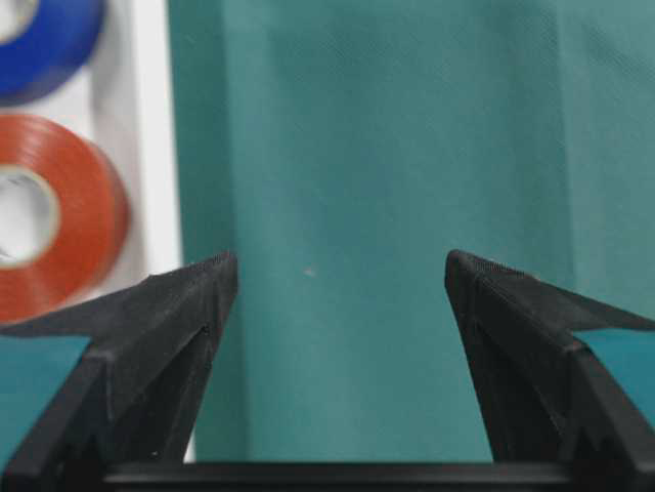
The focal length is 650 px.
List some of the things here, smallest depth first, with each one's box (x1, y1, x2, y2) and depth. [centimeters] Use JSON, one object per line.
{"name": "red tape roll", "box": [0, 115, 129, 323], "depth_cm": 22.7}
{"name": "blue tape roll", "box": [0, 0, 104, 105], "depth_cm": 23.2}

